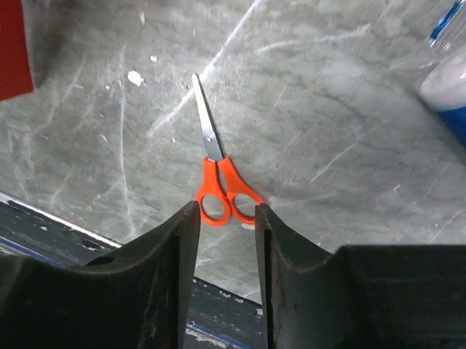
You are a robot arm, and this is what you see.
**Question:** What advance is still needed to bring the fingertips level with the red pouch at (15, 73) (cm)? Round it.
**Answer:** 4 cm

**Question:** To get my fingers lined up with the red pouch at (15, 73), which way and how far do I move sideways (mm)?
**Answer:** left: 106 mm

